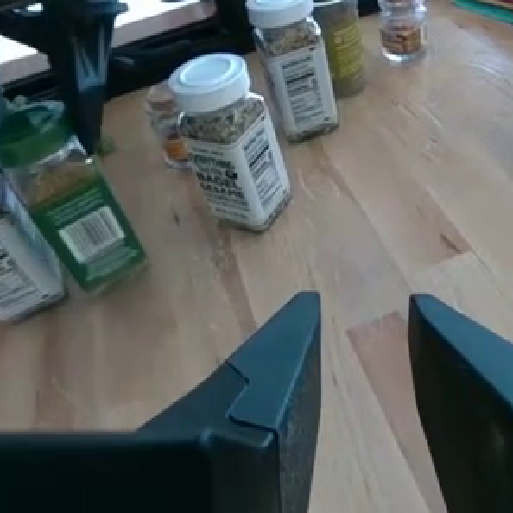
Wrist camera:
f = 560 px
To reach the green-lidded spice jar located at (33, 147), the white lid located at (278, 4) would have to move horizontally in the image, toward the left.
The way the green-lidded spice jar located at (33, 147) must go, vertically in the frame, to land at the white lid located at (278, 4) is up.
